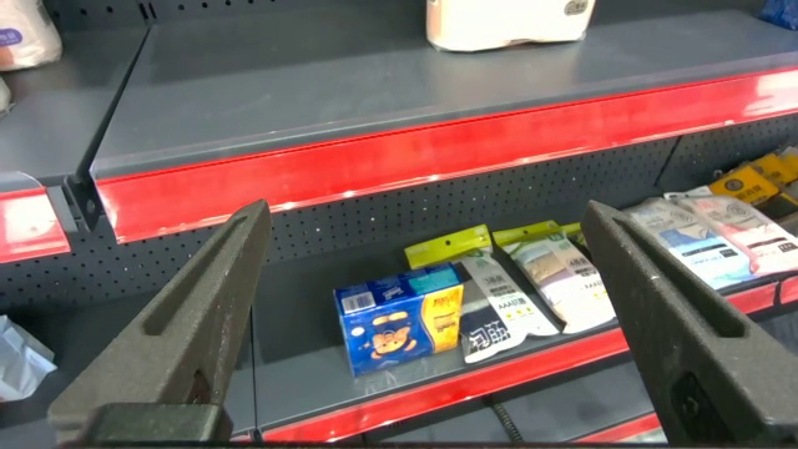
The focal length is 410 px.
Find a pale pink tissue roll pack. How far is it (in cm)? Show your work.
Location: (471, 25)
Edges: (427, 26), (586, 26)
Size in the image = 586 - 427 = 159 px
Physical size ≈ 15.1 cm
Distance = focal length * physical size / size in the image = 410 * 15.1 / 159 = 38.9 cm
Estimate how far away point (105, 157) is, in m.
0.255
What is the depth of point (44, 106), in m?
0.316
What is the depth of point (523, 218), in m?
0.825
